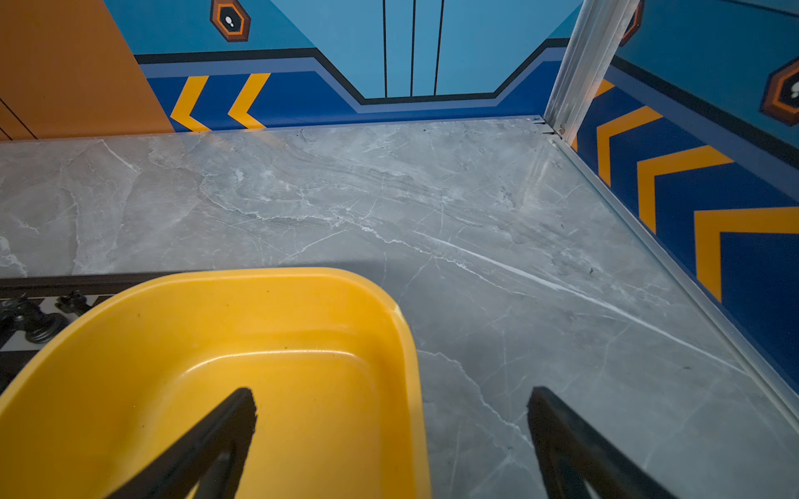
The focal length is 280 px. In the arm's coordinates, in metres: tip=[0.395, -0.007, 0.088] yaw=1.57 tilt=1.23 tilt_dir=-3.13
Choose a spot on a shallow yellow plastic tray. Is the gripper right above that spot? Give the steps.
Shallow yellow plastic tray: pixel (303, 335)
Going straight down, the gripper lands at: (389, 445)
Error right in the image ≈ -0.053 m
Error up in the image ≈ 0.053 m
Image right, in the arm's axes = (cos(yaw), sin(yaw)) = (cos(1.57), sin(1.57)) = (0.001, 1.000)
Image up, in the arm's axes = (-sin(yaw), cos(yaw)) = (-1.000, 0.001)
Move = error right × image right + error up × image up = -0.053 × (0.001, 1.000) + 0.053 × (-1.000, 0.001) = (-0.053, -0.053) m
New position = tip + move = (0.395, -0.007) + (-0.053, -0.053) = (0.342, -0.060) m
Distance to move = √((-0.053)² + (-0.053)²) = 0.075 m
Lined up (within 0.02 m)? 0.075 ≥ 0.02, so no
